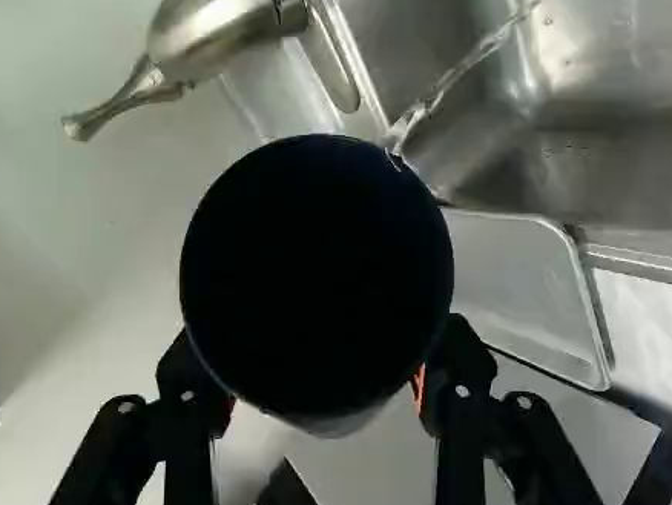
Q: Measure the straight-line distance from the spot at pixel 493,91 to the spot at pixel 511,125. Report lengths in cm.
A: 5 cm.
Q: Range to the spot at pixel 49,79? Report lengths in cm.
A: 37 cm.
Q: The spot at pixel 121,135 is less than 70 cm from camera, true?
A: Yes.
